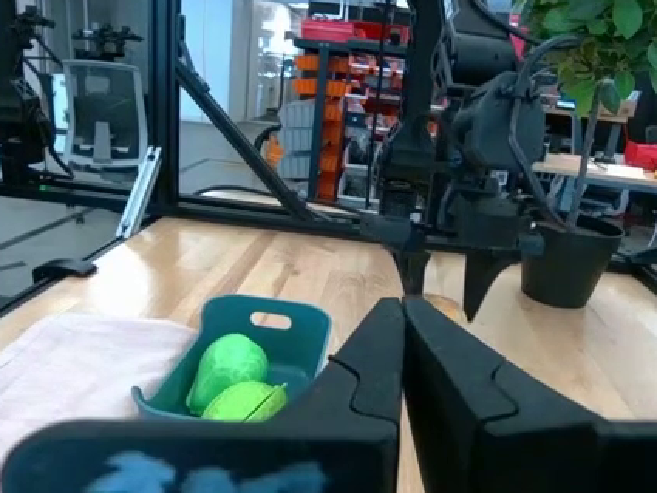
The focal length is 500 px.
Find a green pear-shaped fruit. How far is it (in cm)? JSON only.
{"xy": [232, 360], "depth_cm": 34.3}
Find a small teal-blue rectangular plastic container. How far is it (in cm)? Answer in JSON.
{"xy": [294, 345], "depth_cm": 40.1}
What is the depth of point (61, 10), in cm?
417.9
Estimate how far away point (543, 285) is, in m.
0.595
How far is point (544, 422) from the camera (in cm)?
5.5
